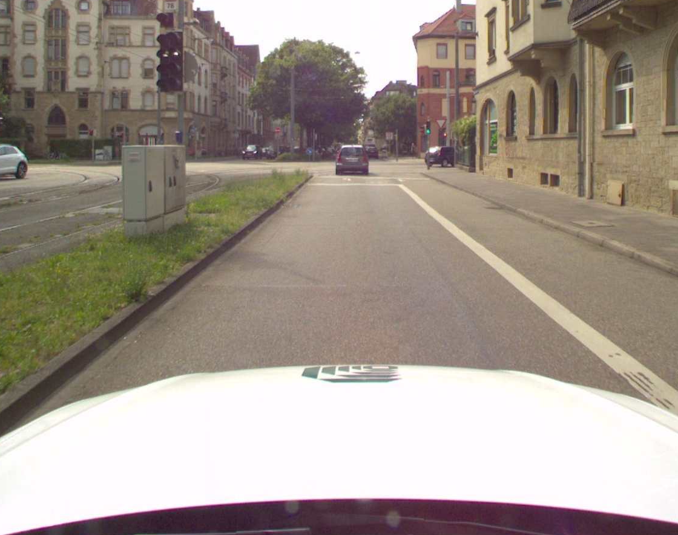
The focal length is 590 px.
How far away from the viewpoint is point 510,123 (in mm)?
24360

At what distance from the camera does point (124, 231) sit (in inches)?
364

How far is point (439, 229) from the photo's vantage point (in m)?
10.8

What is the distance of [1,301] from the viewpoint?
18.1 ft

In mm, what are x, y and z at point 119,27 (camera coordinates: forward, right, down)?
(61401, -24474, -26093)

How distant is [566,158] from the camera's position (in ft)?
58.2

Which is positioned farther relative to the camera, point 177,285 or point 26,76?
point 26,76

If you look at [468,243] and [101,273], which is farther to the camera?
[468,243]

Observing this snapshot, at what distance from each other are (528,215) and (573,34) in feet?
22.1

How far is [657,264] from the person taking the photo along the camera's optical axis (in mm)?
7875

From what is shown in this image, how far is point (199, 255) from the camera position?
779 centimetres

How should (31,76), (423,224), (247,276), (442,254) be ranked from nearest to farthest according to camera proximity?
1. (247,276)
2. (442,254)
3. (423,224)
4. (31,76)

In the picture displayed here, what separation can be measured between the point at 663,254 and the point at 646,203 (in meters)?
5.35

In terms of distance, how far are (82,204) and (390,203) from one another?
7.84 m

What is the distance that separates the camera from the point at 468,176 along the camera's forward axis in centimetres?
2732

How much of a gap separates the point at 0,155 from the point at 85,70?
1667 inches

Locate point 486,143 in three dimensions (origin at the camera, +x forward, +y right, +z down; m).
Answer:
(29.68, 7.63, -6.32)

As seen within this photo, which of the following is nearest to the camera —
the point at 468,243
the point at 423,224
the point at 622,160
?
the point at 468,243

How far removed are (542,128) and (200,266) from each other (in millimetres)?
15796

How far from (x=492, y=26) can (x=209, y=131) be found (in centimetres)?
5508

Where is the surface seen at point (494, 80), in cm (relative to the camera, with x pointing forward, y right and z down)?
(2599, 720, -850)

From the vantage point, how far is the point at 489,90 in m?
26.9

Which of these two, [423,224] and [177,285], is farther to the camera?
[423,224]
